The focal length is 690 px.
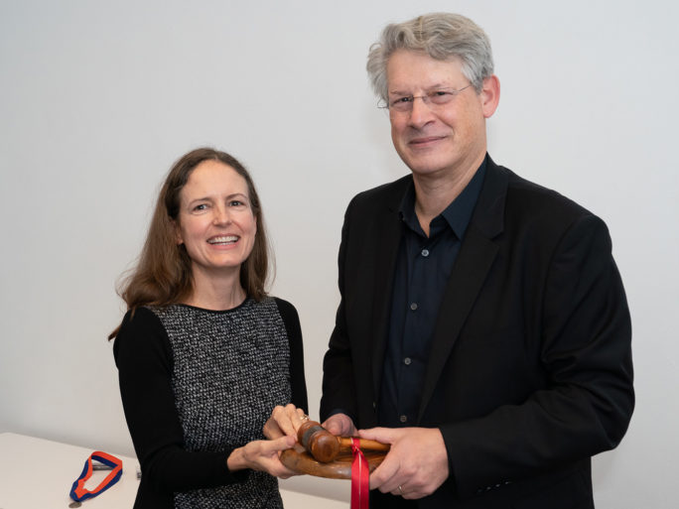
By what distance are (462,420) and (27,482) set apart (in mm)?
2281

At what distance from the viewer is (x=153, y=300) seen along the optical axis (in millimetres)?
1820

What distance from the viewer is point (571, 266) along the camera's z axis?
4.56 feet

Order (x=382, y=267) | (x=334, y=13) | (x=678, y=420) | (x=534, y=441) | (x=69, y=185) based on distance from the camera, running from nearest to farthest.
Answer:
1. (x=534, y=441)
2. (x=382, y=267)
3. (x=678, y=420)
4. (x=334, y=13)
5. (x=69, y=185)

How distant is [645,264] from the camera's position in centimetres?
230

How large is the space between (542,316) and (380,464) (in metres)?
0.45

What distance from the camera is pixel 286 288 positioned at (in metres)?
3.00

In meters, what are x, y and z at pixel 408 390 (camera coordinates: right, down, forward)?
(0.15, 0.31, 1.56)

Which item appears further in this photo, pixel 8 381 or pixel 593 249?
pixel 8 381

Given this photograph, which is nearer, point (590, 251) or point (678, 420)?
point (590, 251)

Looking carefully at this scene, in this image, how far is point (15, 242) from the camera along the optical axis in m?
3.72

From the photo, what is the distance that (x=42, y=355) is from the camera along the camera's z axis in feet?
12.1

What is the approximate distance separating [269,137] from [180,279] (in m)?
1.24

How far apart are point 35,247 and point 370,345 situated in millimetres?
2631

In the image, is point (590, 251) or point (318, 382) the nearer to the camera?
point (590, 251)

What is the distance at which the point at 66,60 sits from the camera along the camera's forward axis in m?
3.47

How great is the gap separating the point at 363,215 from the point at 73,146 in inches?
87.4

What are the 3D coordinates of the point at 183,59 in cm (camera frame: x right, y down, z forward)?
(-71, -89, 314)

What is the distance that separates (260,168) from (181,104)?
0.53 m

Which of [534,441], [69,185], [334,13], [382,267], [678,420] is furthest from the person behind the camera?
[69,185]

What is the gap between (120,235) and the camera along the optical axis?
3410 millimetres

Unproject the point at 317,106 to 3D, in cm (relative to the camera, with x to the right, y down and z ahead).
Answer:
(-9, -61, 284)

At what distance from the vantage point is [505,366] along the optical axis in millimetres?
1442
